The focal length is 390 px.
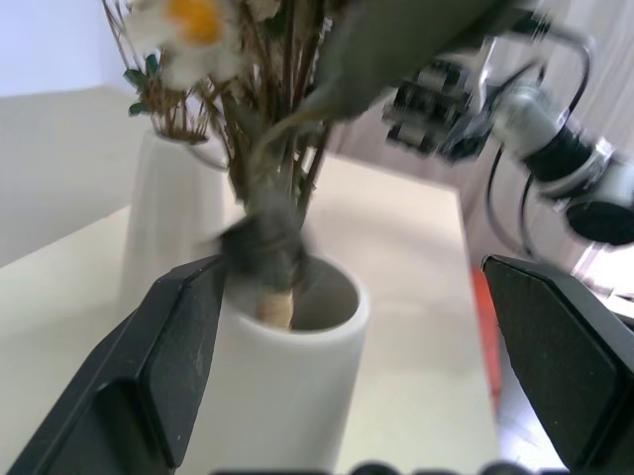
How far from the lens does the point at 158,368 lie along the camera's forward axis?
0.061 m

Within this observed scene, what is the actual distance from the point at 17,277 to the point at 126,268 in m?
0.121

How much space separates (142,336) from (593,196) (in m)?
0.417

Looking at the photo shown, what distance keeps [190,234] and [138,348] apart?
7.37 inches

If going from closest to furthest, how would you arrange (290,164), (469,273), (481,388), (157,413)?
(157,413) < (290,164) < (481,388) < (469,273)

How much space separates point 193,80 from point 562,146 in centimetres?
35.1

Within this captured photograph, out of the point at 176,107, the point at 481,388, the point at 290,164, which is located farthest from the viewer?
the point at 481,388

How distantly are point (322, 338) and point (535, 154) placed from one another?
32.6cm

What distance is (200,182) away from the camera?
0.763 feet

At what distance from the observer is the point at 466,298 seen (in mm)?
399

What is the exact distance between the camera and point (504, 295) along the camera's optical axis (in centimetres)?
9.4

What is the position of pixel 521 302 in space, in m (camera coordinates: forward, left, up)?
(0.085, -0.045, -0.014)

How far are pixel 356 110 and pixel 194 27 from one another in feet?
0.172

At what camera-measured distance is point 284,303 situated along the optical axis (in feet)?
0.460

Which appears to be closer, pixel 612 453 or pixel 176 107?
pixel 612 453

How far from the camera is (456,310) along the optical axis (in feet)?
1.260

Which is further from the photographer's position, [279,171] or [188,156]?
[188,156]

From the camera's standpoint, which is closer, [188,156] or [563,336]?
[563,336]

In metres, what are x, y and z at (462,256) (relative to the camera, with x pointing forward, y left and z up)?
(0.480, -0.178, -0.020)

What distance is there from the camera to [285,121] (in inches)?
4.55

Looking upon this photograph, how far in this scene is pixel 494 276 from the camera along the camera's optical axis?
3.93 inches

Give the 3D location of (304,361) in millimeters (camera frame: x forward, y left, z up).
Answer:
(136, 4, -43)

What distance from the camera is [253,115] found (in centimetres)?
12.5
